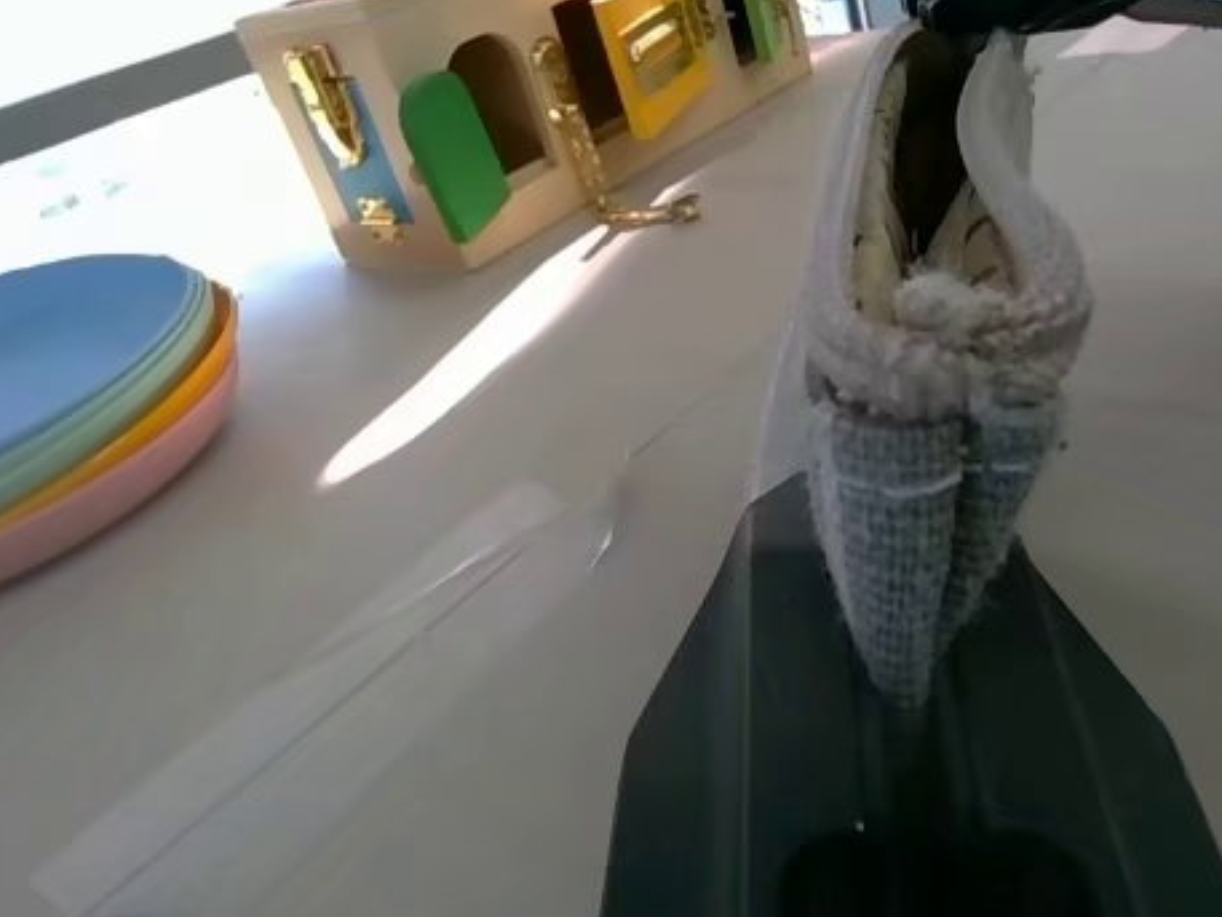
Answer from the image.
The green highlighter seen at x=445, y=129 is approximately 1.4 in in width.
The object referred to as the green highlighter seen at x=445, y=129 is roughly 2.8 in long.
The depth of the green highlighter seen at x=445, y=129 is 18.7 in.
